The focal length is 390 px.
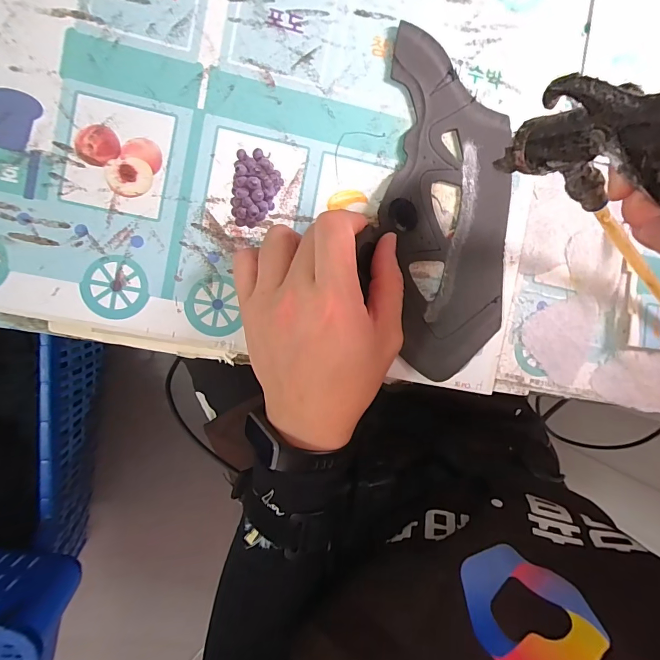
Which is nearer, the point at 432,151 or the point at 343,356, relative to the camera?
the point at 343,356

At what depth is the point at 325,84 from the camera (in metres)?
0.257

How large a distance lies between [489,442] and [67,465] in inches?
28.82

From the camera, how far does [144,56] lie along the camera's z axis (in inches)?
9.46

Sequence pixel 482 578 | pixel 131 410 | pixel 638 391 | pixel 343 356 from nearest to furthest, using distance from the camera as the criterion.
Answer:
pixel 343 356 → pixel 482 578 → pixel 638 391 → pixel 131 410

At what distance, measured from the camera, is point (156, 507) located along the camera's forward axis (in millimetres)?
1178

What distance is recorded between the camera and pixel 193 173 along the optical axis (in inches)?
9.88

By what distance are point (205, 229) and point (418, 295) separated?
0.500ft

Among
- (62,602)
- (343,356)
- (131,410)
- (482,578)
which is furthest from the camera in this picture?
(131,410)

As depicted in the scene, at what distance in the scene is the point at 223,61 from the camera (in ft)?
0.814

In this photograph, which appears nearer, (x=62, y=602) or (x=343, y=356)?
(x=343, y=356)

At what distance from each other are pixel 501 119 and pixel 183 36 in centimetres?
22.0

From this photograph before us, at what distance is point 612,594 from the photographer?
231 millimetres

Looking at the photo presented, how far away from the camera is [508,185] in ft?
0.903

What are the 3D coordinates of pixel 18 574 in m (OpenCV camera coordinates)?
(-0.457, 0.358, 0.564)

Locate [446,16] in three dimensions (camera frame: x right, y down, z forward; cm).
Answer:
(7.9, -21.5, 26.3)

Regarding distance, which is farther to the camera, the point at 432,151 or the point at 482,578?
the point at 432,151

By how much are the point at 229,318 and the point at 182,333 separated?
33 mm

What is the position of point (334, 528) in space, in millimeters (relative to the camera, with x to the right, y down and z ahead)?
(3, 133, 262)

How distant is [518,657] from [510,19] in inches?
15.43

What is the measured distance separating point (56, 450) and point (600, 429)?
1.035 metres

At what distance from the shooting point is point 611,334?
0.968ft

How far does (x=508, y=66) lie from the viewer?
0.899ft
